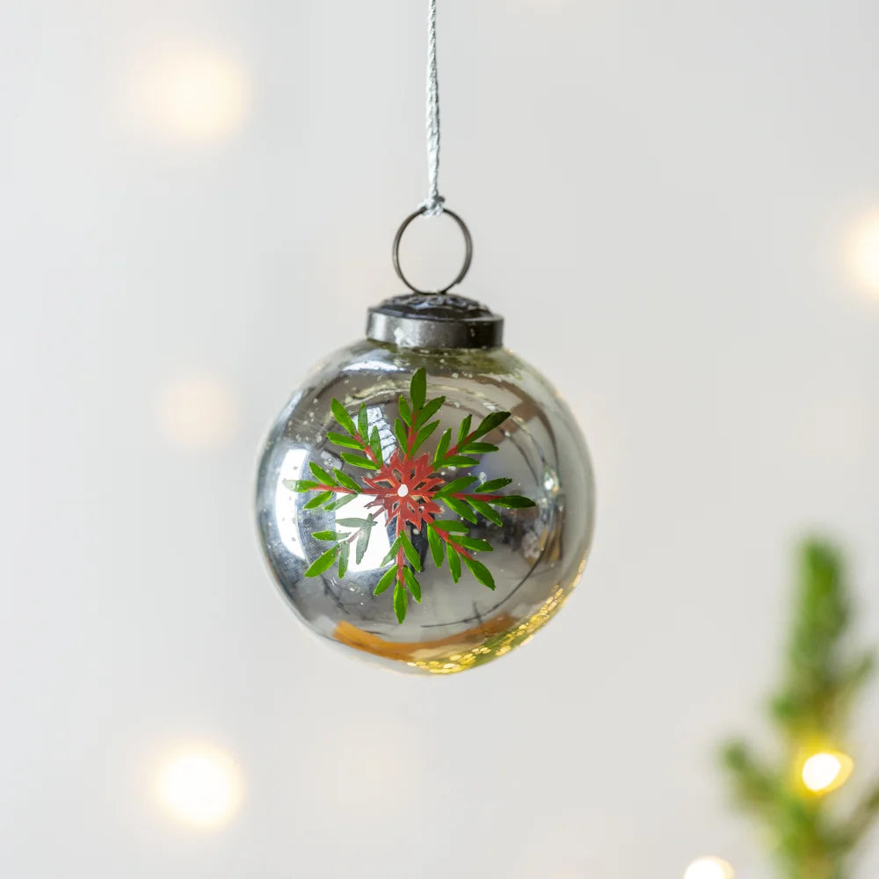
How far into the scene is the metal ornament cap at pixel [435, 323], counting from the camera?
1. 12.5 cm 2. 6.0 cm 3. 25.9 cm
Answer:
3
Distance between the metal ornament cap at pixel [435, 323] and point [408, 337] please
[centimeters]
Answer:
0.5 cm
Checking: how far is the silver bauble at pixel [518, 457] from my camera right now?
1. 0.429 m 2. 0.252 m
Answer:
2
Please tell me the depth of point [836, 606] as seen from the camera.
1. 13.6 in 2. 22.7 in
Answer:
1
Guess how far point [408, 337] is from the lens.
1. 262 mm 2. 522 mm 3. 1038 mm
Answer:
1
